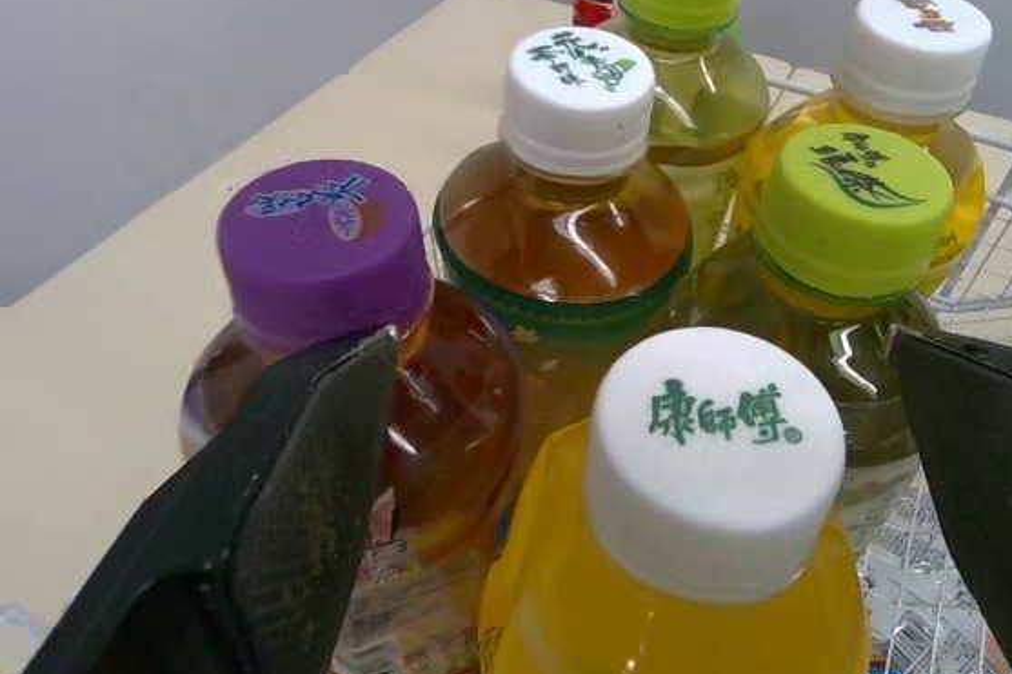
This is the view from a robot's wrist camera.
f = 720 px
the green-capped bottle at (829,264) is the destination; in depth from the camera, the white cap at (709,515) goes farther
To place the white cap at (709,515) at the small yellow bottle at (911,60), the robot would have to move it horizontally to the right in the image.
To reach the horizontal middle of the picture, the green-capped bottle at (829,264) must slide left.
